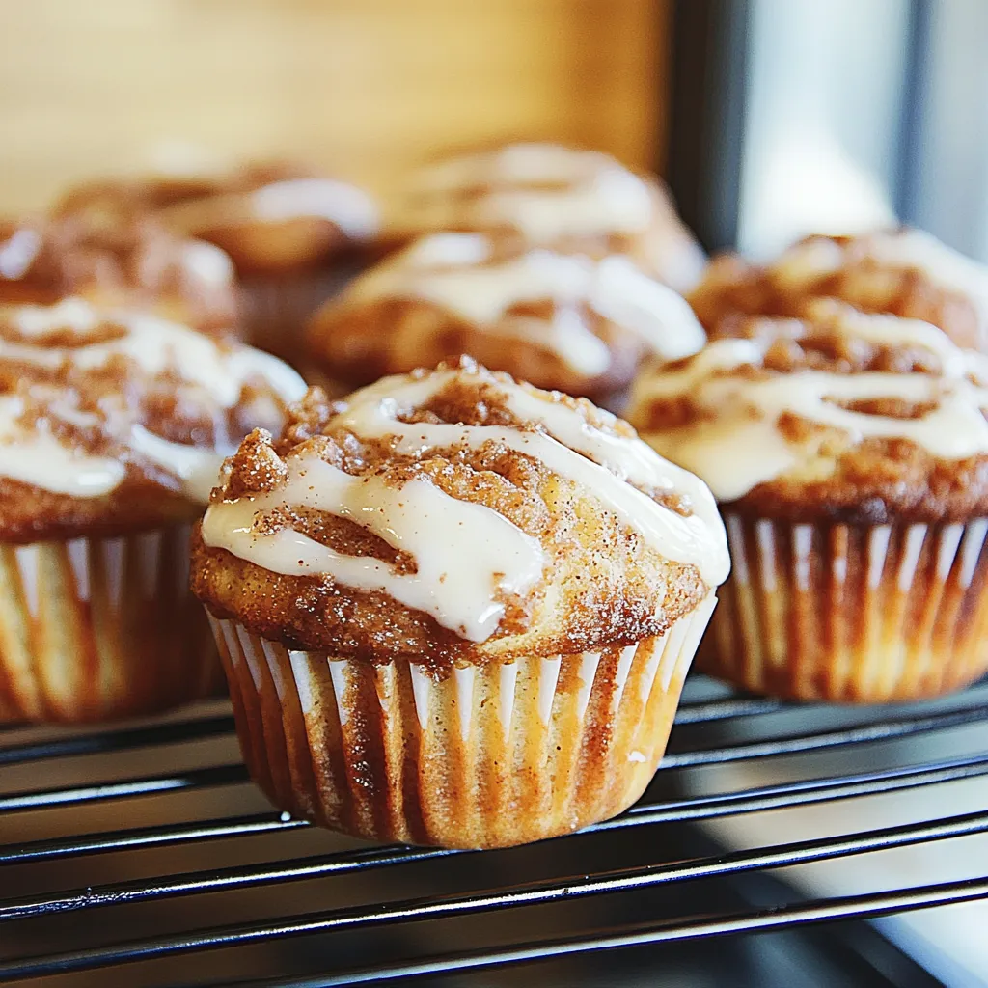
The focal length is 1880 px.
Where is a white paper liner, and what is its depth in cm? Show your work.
Position in the image: (454, 736)
Opposite edges: (241, 740), (668, 732)
Size in the image = √((668 - 241)² + (740 - 732)²) = 427 px
Real size ≈ 6.1 cm
Depth = focal length × real size / size in the image = 1880 × 6.1 / 427 = 26.9 cm
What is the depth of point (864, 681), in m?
0.31
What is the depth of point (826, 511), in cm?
29.4
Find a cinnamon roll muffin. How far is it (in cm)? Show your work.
Position in the image: (456, 606)
Opposite edges: (196, 593), (709, 610)
Size in the image = √((709 - 196)² + (610 - 593)²) = 513 px
Real size ≈ 7.1 cm
Depth = focal length × real size / size in the image = 1880 × 7.1 / 513 = 26.0 cm
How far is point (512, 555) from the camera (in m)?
0.25
